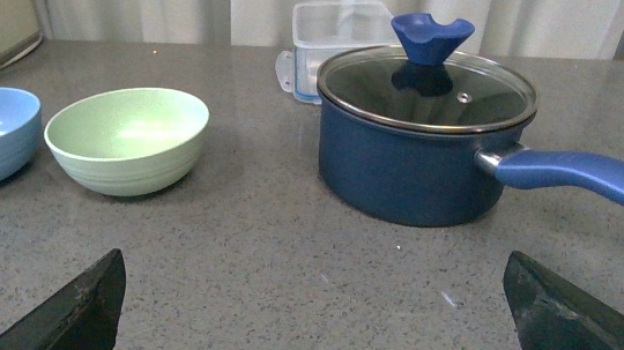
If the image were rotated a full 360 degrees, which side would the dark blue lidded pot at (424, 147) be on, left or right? Right
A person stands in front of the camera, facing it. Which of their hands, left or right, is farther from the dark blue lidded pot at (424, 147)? Right
